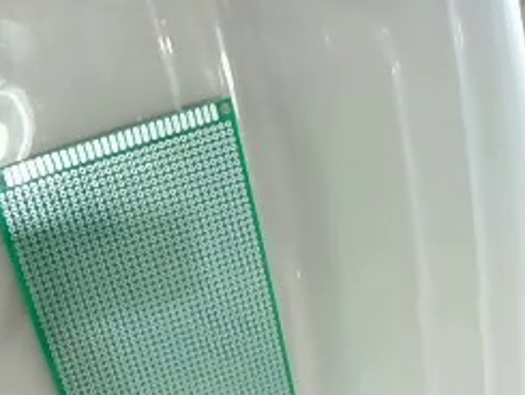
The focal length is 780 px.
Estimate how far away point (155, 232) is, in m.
0.25
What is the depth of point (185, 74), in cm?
23.8
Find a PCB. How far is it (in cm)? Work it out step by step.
Position in the image: (142, 297)
Opposite edges: (39, 337), (263, 259)
Size in the image = √((263 - 39)² + (337 - 259)²) = 237 px
Actual size ≈ 8.0 cm
Distance from the camera = focal length · actual size / size in the image = 780 · 8.0 / 237 = 26.3 cm
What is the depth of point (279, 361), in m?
0.28
